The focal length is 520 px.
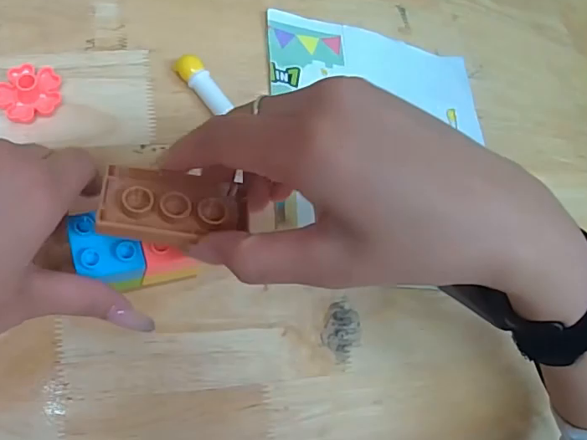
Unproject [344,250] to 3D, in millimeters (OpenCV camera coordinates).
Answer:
(18, 10, 176)

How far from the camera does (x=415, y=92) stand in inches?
15.31

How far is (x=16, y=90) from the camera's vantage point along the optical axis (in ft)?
0.879

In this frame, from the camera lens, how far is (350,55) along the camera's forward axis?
37.8 centimetres

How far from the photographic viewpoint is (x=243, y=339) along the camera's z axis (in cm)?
27.7

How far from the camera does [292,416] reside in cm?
27.1

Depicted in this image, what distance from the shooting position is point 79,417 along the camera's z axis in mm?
230

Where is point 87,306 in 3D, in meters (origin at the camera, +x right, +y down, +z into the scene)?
(-0.083, 0.035, 0.196)

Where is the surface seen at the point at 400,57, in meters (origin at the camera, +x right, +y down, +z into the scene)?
(0.091, -0.130, 0.396)

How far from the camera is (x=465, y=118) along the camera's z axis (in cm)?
39.9

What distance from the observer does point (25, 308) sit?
162 mm

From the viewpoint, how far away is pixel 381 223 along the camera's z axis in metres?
0.160
